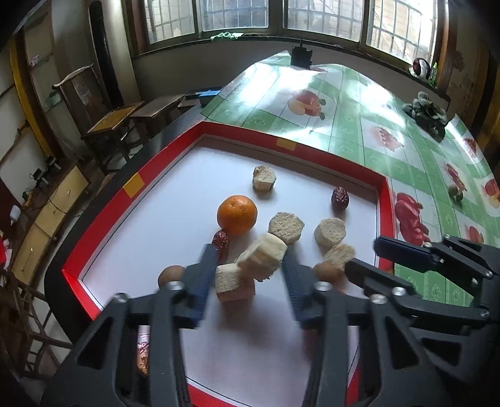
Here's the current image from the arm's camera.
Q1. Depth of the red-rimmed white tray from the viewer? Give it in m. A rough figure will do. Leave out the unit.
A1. 0.11

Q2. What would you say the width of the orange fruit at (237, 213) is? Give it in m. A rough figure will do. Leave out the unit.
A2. 0.03

